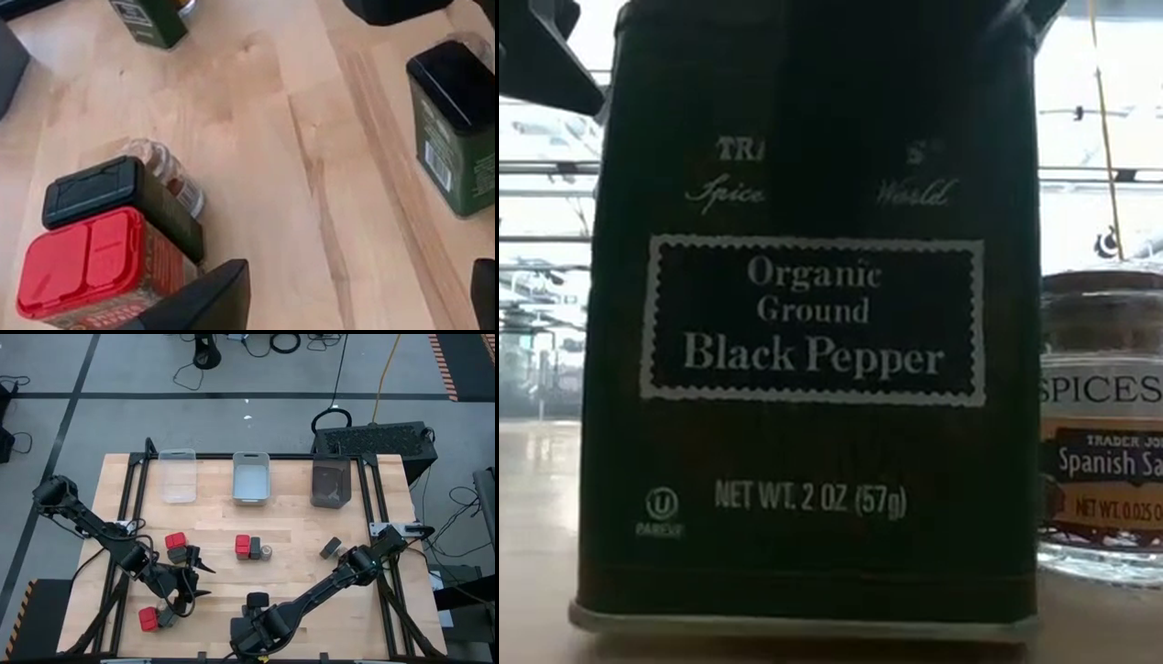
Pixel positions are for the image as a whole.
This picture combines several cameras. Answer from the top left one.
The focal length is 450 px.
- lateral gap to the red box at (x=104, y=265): 11.0 cm to the left
